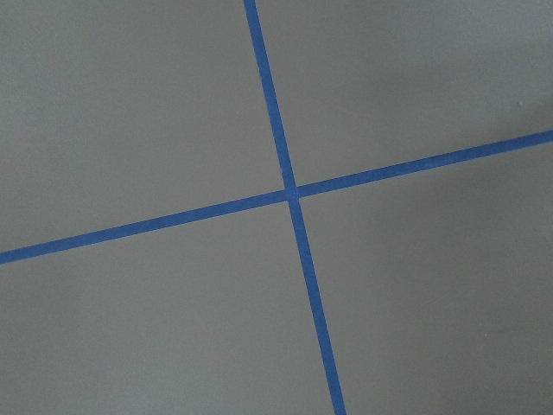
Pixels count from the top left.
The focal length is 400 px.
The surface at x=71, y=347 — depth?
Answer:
Approx. 358 millimeters
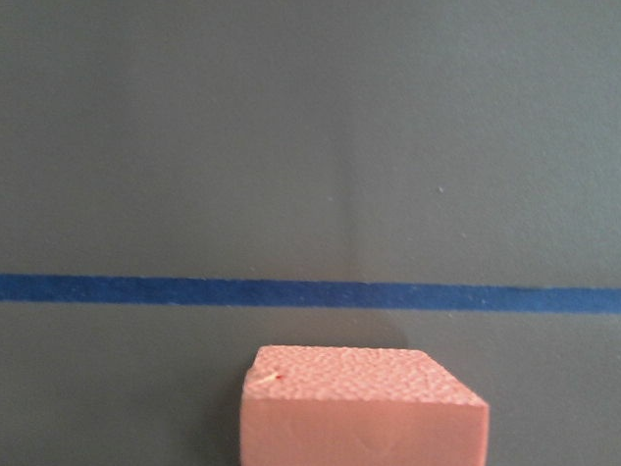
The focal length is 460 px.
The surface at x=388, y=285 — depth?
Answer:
Approx. 173 millimeters
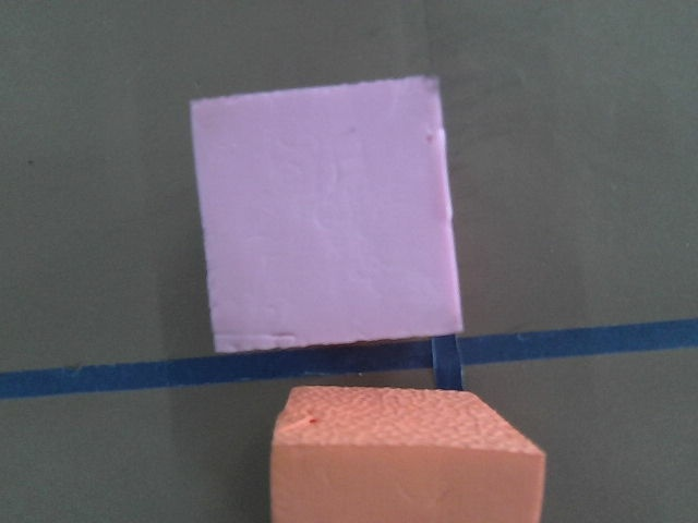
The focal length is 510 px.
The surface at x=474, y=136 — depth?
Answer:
Approx. 178 millimeters
